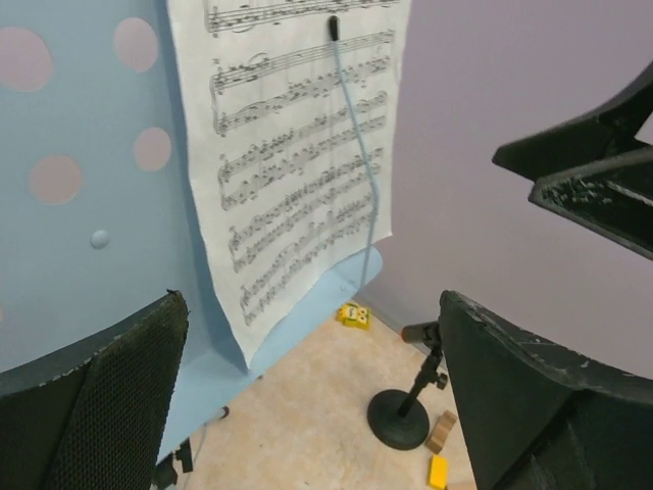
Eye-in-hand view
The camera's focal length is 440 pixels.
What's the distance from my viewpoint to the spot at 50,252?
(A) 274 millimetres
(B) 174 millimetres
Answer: B
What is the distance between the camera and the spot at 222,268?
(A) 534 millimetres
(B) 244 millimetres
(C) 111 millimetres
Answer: B
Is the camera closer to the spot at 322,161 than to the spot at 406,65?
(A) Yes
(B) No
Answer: A
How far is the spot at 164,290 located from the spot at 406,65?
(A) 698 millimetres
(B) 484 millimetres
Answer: A
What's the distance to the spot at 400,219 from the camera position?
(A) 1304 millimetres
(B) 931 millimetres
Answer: B
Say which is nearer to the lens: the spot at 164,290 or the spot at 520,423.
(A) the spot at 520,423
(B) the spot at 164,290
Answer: A
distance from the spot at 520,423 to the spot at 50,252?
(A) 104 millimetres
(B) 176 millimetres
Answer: B
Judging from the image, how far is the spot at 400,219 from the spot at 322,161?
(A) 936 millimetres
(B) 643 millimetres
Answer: B
